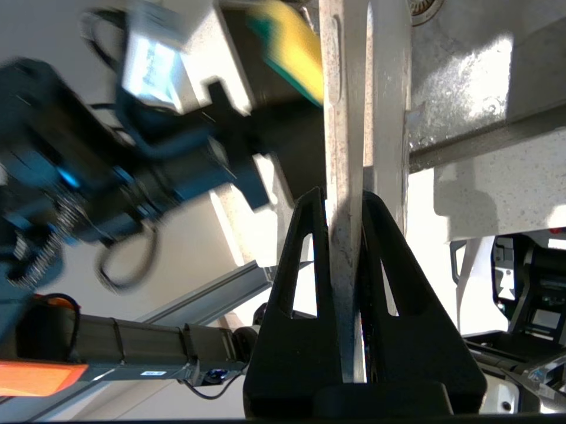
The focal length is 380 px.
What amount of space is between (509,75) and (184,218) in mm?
628

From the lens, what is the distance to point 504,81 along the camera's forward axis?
55.8 cm

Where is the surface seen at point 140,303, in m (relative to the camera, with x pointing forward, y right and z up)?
(0.749, -0.275, -0.177)

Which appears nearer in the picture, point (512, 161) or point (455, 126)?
point (512, 161)

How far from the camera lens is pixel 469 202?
437mm

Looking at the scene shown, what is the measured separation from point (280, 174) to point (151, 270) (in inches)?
12.54

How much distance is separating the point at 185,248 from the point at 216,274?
91 mm

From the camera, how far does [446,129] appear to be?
0.649 m

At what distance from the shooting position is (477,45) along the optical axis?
0.576 metres

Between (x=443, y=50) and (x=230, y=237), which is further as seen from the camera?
(x=230, y=237)

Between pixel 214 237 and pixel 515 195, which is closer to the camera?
pixel 515 195

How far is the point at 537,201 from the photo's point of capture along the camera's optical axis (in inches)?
14.93

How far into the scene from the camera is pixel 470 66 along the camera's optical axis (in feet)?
1.946

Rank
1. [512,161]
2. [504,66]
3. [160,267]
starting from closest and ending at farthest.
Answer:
[512,161] → [504,66] → [160,267]

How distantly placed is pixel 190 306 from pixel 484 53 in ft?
2.301

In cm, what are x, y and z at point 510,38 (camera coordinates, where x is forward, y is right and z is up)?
(53.7, 33.1, 25.3)

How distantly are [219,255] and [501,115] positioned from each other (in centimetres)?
59.0

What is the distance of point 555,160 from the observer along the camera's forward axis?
1.171ft

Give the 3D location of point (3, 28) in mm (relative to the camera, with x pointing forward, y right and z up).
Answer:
(658, -465, 306)

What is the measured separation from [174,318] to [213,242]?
172 millimetres

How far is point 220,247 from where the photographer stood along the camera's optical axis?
2.713 feet

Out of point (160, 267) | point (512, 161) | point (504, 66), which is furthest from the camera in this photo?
point (160, 267)

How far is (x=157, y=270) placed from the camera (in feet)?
2.519
